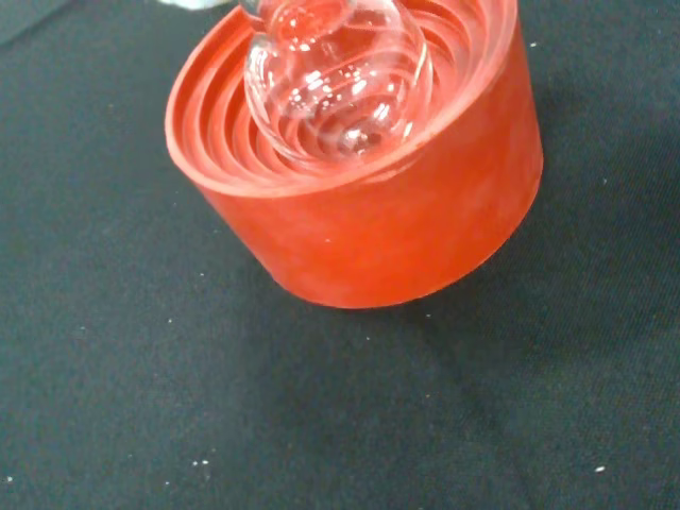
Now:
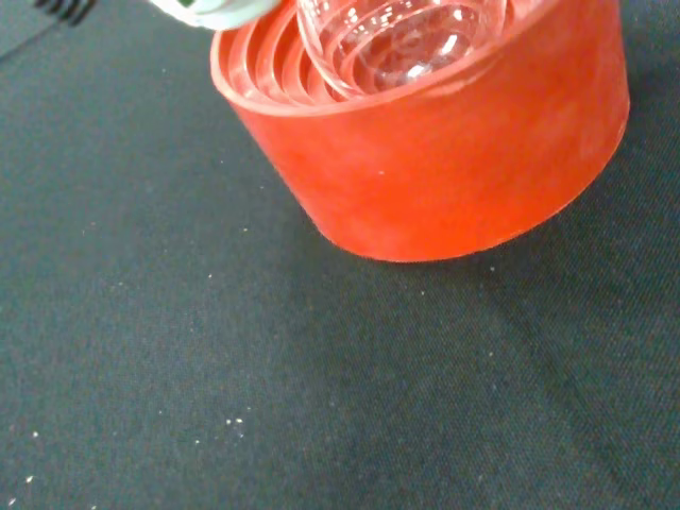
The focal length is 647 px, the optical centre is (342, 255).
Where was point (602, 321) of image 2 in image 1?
[520, 365]
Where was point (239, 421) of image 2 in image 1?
[205, 462]
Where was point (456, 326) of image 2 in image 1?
[397, 370]
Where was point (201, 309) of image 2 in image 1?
[163, 354]
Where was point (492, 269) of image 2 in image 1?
[428, 315]
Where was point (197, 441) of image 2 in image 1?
[167, 482]
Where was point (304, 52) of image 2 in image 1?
[252, 119]
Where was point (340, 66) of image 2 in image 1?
[285, 131]
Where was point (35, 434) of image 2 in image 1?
[10, 478]
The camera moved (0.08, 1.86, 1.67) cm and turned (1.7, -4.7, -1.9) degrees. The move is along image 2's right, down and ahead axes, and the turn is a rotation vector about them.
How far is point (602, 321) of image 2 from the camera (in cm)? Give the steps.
In image 1: (520, 365)
Lens distortion: small
With the camera's turn undone = (520, 365) rotated by (-1.7, 4.7, 1.9) degrees = (576, 395)
Parallax in y = 395 − 321 = 74 px
Pixels from centre = 395 − 255 = 140 px
Depth = (focal length × move down − pixels from centre × move ahead) / parallax = (647 × 1.86 − 140 × 1.67) / 74 = (1203.42 − 233.8) / 74 = 969.62 / 74 = 13.1 cm
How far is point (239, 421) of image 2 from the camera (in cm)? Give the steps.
In image 1: (205, 462)
Lens distortion: small
With the camera's turn undone = (205, 462) rotated by (-1.7, 4.7, 1.9) degrees = (252, 476)
Parallax in y = 476 − 421 = 55 px
Pixels from centre = 476 − 255 = 221 px
Depth = (focal length × move down − pixels from centre × move ahead) / parallax = (647 × 1.86 − 221 × 1.67) / 55 = (1203.42 − 369.07) / 55 = 834.35 / 55 = 15.2 cm
